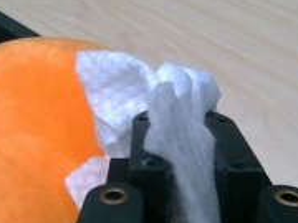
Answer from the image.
- Tell me: pixel 52,0 or pixel 33,106, which is nearer the camera?
- The closer one is pixel 33,106.
- How far off is pixel 33,106 from pixel 52,0? Round it.
- roughly 28 centimeters
- I'd like the distance from the camera to pixel 97,111. Round it.
- Roughly 11 centimeters.
- In this picture, how far from the camera is pixel 158,0? Round it.
- 36 centimeters or so.
